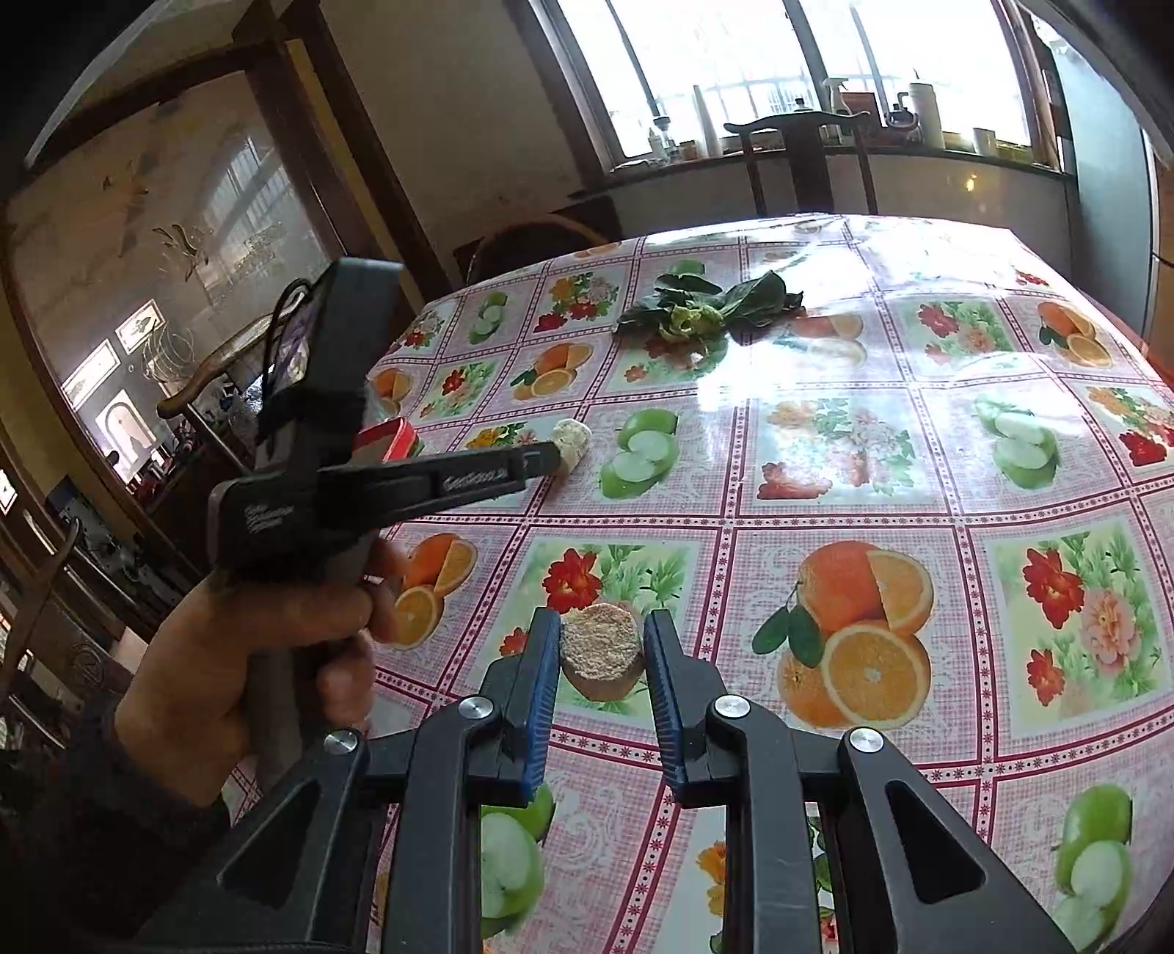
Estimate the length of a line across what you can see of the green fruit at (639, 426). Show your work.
Physical span ≈ 4.2 cm
Endpoints: (618, 434), (675, 415)
Apparent span = √((675 − 618)² + (434 − 415)²) = 60 px
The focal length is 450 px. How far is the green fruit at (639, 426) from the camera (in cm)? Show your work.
Distance from the camera = focal length × physical span / apparent span = 450 × 4.2 / 60 = 31.5 cm
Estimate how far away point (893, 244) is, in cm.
34.5
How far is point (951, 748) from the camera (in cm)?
11.1
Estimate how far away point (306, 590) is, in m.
0.126
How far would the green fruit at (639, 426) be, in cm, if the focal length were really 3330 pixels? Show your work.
Distance from the camera = focal length × physical span / apparent span = 3330 × 4.2 / 60 = 233.1 cm
